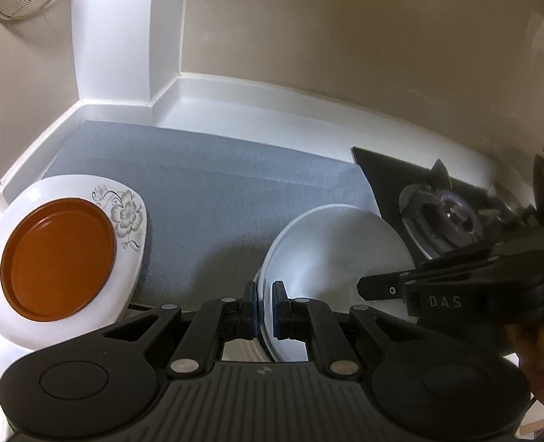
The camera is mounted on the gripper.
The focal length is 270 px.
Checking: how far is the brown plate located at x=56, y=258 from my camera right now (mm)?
215
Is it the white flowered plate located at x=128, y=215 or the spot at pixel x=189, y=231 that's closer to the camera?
white flowered plate located at x=128, y=215
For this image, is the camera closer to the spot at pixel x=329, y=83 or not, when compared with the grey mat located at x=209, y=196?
No.
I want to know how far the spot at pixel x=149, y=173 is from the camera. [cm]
34.0
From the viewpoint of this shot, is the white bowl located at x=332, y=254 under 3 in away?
No.
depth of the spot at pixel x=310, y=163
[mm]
419
